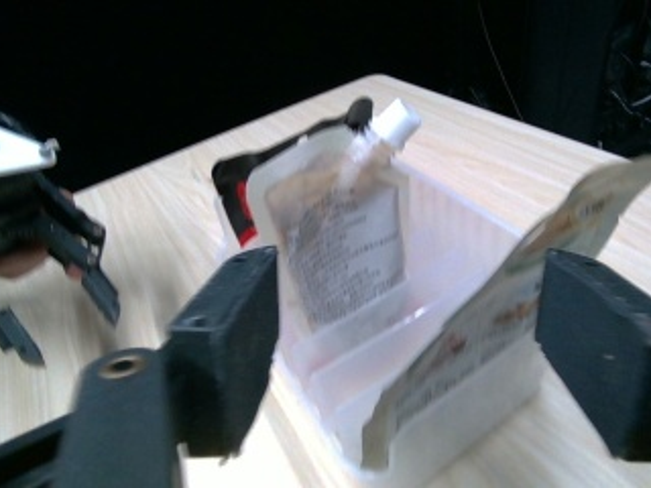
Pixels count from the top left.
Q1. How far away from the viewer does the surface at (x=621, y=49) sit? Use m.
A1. 1.168

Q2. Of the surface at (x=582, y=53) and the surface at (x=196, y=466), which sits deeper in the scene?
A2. surface at (x=582, y=53)

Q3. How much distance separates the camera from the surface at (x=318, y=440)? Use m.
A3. 0.269

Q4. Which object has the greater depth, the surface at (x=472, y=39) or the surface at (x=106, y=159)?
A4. surface at (x=472, y=39)

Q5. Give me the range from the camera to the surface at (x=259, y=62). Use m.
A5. 1.178

